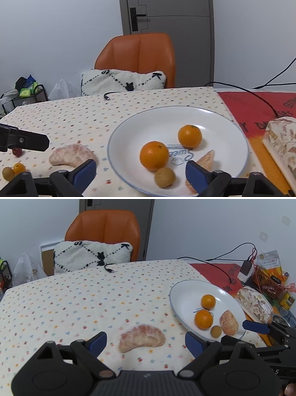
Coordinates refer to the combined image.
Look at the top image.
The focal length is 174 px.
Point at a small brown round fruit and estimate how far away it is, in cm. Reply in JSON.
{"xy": [164, 177], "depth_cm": 20.6}
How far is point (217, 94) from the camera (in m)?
0.45
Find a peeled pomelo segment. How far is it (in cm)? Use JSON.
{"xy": [206, 159], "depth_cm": 20.7}
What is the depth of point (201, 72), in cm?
169.8
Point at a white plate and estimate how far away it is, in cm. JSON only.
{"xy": [223, 127], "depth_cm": 27.0}
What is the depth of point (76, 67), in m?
1.70
